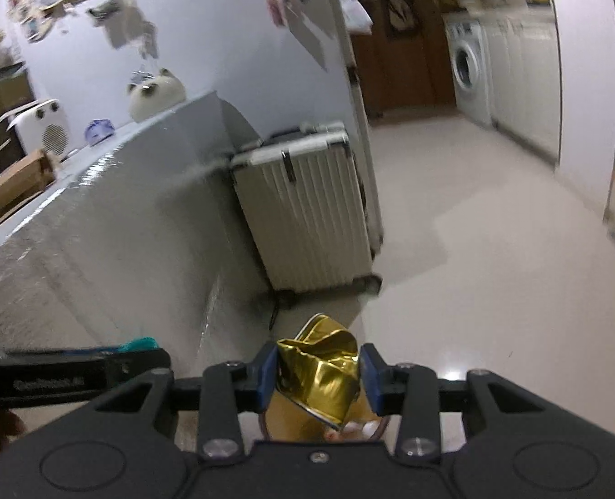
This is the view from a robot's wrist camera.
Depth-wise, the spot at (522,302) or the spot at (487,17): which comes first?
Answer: The spot at (522,302).
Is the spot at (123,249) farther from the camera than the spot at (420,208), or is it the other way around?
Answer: The spot at (420,208).
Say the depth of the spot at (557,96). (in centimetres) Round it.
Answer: 120 cm.
